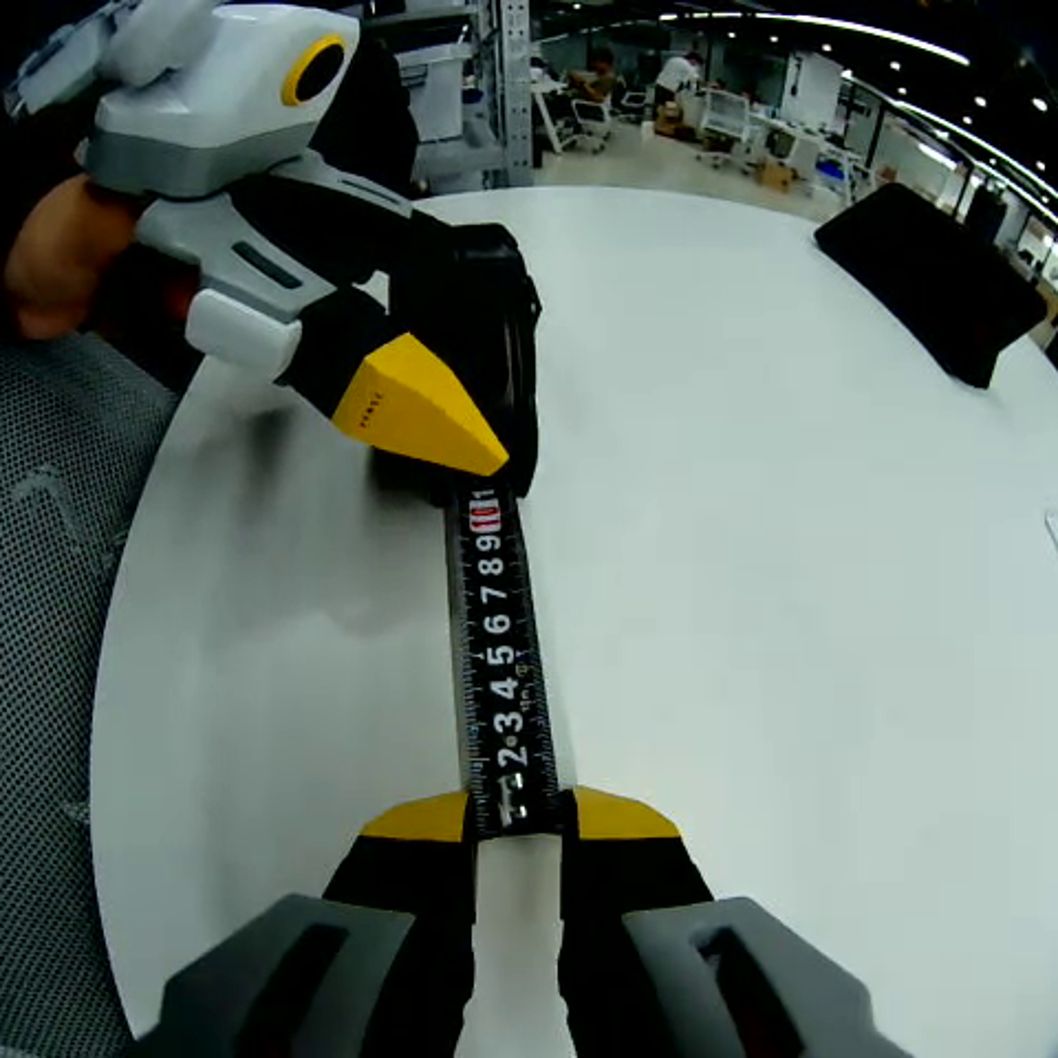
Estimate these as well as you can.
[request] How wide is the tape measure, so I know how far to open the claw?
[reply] 2.2 cm
